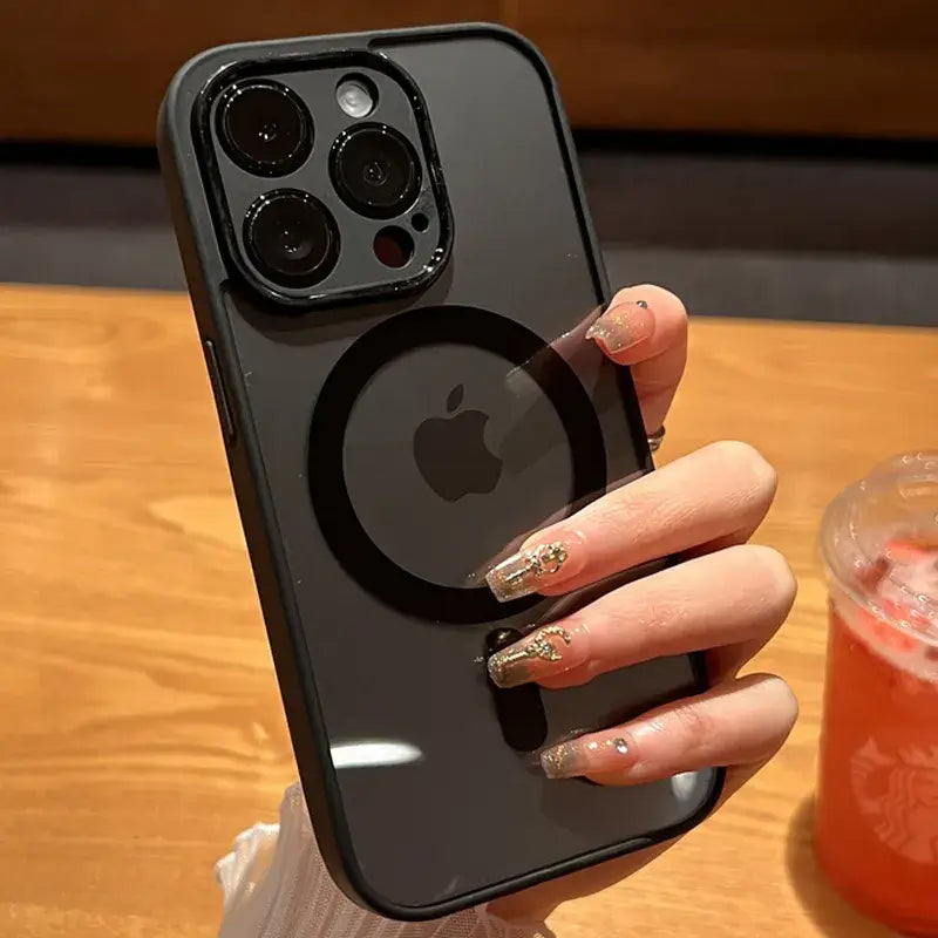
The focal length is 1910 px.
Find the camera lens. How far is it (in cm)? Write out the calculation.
Pixel: (291, 238)
Edge pixels: (260, 197), (323, 278)
Size in pixels = √((323 − 260)² + (278 − 197)²) = 103 px
True size ≈ 1.8 cm
Distance from the camera = focal length × true size ÷ size in pixels = 1910 × 1.8 ÷ 103 = 33.4 cm
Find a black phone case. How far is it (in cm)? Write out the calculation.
Pixel: (376, 510)
Edge pixels: (383, 39), (468, 904)
Size in pixels = √((468 − 383)² + (904 − 39)²) = 869 px
True size ≈ 15.1 cm
Distance from the camera = focal length × true size ÷ size in pixels = 1910 × 15.1 ÷ 869 = 33.2 cm
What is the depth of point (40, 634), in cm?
44.6
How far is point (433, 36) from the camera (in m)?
0.349
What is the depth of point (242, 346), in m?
0.324
